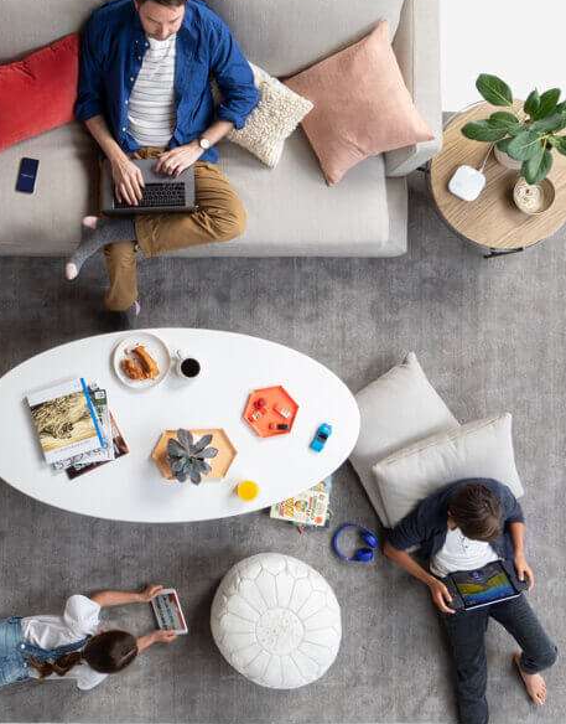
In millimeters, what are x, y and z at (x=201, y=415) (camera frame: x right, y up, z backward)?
(-258, -170, -2493)

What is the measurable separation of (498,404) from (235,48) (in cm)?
164

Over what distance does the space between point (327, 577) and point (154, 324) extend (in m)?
1.17

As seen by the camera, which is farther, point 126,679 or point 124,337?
point 126,679

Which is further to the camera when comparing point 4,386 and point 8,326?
point 8,326

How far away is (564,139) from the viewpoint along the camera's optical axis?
2547 mm

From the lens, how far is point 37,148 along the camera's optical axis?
269 centimetres

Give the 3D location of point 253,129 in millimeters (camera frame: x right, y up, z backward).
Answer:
(-101, 788, -2656)

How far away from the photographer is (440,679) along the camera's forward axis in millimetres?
3005

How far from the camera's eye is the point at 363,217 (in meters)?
2.75

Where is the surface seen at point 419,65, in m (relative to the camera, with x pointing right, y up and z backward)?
(0.46, 1.01, -2.65)

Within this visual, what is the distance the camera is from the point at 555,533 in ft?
10.1

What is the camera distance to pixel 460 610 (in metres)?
2.87

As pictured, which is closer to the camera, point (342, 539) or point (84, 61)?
point (84, 61)

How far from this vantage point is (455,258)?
3.12 m

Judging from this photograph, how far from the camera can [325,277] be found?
3.09 m

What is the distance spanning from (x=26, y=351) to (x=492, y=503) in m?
1.80

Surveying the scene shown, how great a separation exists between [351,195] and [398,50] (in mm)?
518

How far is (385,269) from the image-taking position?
3.10 meters

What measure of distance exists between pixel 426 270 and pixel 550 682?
5.41 feet

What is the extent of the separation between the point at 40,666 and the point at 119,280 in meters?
1.38
